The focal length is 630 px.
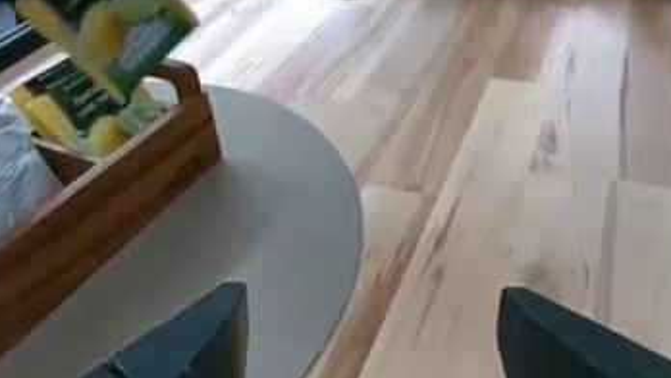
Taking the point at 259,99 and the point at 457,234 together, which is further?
the point at 259,99

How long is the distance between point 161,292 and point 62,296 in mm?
51

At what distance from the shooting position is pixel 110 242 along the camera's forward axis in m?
0.335

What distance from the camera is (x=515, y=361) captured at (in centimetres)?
9.8

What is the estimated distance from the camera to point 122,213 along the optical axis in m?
0.339

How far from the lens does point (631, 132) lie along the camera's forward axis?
388 millimetres

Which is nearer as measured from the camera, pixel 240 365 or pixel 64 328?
pixel 240 365

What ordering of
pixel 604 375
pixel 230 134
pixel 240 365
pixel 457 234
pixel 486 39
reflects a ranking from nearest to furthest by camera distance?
1. pixel 604 375
2. pixel 240 365
3. pixel 457 234
4. pixel 230 134
5. pixel 486 39

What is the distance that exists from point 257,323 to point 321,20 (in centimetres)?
35.3

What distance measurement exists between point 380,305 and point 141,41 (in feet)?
0.614

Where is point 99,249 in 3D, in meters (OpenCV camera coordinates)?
(-0.126, 0.032, 0.329)

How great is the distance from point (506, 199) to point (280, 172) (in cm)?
13.5

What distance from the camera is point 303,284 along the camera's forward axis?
309 millimetres

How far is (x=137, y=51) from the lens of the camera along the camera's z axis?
0.335 metres

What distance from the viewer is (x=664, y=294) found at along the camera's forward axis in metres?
0.284

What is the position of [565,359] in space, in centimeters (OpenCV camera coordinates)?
(3.0, 2.3, 8.2)

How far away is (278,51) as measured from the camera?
52.6 cm

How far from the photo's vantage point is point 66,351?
0.288 meters

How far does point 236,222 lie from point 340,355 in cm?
11.3

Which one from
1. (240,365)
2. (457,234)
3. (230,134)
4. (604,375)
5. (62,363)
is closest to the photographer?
(604,375)

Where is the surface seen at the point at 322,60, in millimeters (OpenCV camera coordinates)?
(-10, -103, 505)

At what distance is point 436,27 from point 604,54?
0.137 m

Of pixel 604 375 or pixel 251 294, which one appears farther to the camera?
pixel 251 294
